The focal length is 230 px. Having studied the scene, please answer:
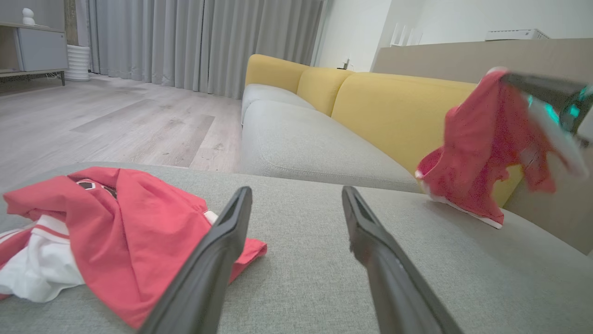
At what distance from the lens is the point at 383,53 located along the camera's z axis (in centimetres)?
170.6

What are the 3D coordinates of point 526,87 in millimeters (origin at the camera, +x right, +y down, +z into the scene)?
(281, -110, 262)

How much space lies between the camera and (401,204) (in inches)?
17.40

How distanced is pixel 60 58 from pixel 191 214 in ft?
9.645

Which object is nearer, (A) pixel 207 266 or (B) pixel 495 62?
(A) pixel 207 266

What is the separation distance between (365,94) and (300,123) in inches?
20.14

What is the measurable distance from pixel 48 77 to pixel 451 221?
11.563 feet

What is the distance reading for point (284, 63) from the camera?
8.724ft

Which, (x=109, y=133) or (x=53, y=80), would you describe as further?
(x=53, y=80)

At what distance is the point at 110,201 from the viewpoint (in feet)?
0.666

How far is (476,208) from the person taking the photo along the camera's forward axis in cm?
45.0

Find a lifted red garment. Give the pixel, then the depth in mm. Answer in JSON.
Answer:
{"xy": [482, 148], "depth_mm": 353}

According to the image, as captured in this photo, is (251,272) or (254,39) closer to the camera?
(251,272)

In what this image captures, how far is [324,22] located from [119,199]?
3.615m

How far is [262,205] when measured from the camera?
33.8 centimetres

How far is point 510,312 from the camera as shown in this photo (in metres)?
0.247

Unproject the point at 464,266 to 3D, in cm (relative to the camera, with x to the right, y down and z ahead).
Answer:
(23.0, 12.2, 30.2)

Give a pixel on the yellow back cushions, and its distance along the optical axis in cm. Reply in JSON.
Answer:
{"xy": [384, 111], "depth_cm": 107.9}

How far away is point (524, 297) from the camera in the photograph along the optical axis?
0.273m
